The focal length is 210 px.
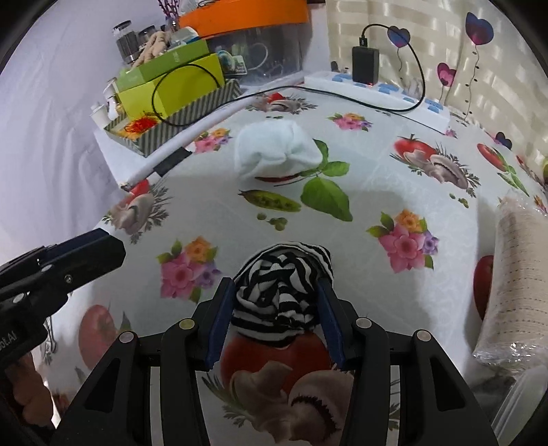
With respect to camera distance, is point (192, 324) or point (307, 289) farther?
point (307, 289)

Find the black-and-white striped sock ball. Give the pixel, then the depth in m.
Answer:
[281, 292], 0.105 m

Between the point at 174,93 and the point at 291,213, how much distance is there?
300 mm

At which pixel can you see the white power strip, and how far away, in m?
(377, 91), 0.242 m

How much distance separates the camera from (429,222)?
0.137 metres

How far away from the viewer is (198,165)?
219 millimetres

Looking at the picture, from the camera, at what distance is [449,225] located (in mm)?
132

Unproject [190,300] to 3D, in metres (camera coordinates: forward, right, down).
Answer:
(0.133, -0.057, 0.049)

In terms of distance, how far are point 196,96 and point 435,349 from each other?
0.432 m

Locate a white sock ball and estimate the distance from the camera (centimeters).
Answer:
(274, 151), 14.3 centimeters

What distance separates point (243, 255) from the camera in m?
0.148

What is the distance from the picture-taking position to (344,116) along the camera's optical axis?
0.242 metres

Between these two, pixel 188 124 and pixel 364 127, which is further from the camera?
pixel 188 124

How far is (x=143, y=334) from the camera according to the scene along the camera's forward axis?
0.398ft

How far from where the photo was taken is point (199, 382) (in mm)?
100

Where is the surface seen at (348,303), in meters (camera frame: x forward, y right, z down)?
(0.093, 0.037, 0.035)

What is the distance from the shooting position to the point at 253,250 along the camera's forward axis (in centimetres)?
14.8

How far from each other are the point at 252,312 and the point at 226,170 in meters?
0.149

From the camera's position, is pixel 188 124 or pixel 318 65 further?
pixel 318 65

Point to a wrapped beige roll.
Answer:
[514, 281]

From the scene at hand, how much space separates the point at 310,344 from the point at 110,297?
0.565 feet

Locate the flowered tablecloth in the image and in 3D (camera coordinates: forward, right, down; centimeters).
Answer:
(377, 192), at (16.2, 8.9, -3.2)
